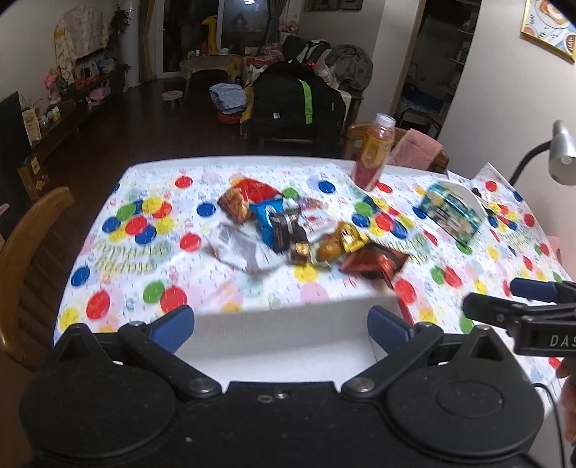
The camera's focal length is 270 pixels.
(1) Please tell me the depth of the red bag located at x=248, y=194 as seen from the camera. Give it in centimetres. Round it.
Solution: ~47cm.
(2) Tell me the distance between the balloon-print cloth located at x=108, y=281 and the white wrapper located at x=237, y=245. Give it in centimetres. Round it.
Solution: ~23cm.
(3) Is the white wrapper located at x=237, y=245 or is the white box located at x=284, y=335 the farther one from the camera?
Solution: The white wrapper.
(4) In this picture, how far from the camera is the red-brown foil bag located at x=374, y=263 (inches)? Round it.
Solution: ~16in.
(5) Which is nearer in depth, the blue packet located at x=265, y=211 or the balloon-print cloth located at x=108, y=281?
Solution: The balloon-print cloth.
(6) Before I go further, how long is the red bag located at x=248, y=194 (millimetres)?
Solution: ~70mm.
